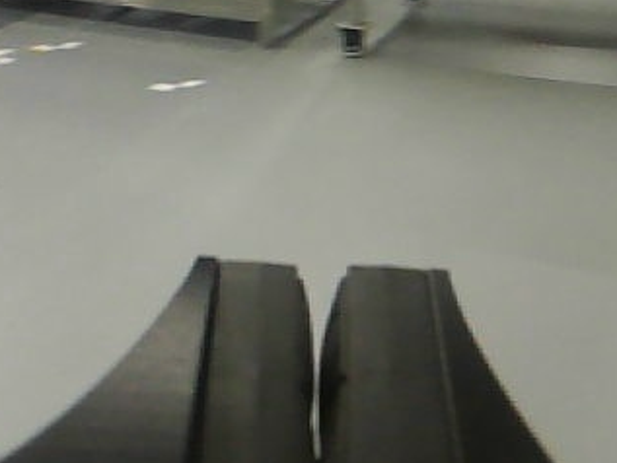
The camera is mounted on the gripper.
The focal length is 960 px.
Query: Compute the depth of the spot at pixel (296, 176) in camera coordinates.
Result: 2165 millimetres.
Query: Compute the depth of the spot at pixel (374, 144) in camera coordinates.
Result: 2304 millimetres.
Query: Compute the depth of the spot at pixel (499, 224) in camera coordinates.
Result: 1969 millimetres.
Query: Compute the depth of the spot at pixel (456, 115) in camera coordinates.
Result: 2452 millimetres.
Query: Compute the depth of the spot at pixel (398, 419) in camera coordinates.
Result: 91 millimetres.
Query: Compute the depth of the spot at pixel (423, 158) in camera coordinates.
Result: 2237 millimetres.
